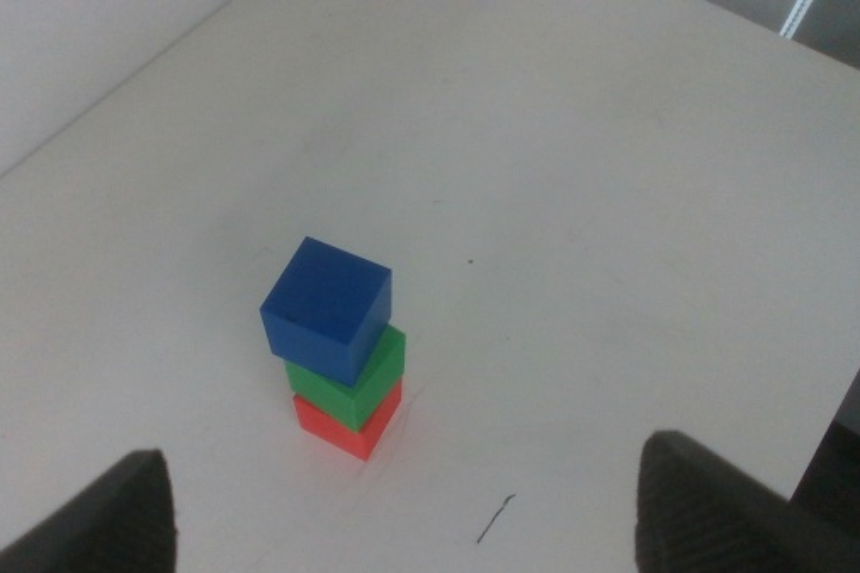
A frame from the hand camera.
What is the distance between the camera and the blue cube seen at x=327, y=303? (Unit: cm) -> 38.5 cm
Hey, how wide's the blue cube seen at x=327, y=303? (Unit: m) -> 0.059 m
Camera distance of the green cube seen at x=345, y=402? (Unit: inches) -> 16.8 in
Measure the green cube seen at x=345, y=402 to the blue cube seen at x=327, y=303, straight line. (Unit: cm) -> 6.8 cm
